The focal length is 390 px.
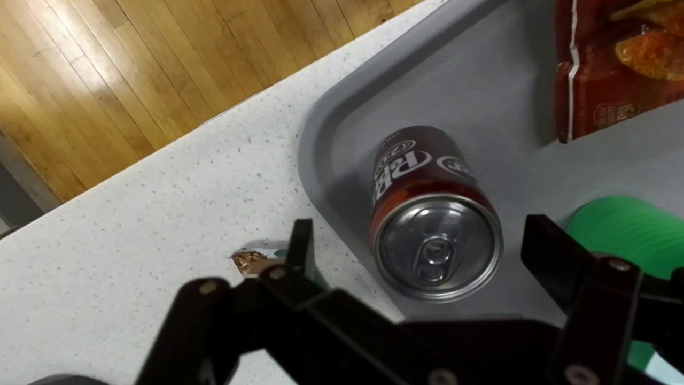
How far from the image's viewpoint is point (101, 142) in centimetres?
121.9

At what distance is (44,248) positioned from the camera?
0.314 m

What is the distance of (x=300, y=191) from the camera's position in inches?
10.88

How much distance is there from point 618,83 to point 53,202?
1.594 m

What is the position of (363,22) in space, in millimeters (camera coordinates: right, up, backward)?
(46, 437, -1032)

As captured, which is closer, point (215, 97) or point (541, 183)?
point (541, 183)

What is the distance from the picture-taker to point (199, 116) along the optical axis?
45.82 inches

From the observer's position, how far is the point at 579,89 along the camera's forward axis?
0.204m

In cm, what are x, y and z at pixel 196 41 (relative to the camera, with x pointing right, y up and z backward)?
(-41.1, 40.5, -107.9)

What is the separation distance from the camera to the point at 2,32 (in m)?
1.104

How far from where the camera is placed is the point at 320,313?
90 millimetres

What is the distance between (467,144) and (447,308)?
0.433 feet

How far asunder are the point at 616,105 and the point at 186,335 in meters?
0.220

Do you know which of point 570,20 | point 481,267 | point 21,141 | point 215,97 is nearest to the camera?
point 481,267

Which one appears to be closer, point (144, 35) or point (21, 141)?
point (144, 35)

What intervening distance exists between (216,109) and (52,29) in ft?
1.617

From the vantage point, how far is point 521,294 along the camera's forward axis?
0.960ft

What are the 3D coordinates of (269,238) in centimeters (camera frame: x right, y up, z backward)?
(-5.7, -3.8, -29.4)

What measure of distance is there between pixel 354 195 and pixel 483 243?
12.1cm

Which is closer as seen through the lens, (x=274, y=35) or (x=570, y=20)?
(x=570, y=20)

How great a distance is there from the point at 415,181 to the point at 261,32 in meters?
1.015

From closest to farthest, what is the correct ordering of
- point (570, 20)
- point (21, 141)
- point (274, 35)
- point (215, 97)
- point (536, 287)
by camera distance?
1. point (570, 20)
2. point (536, 287)
3. point (274, 35)
4. point (215, 97)
5. point (21, 141)

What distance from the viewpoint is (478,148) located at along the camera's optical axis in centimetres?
25.2
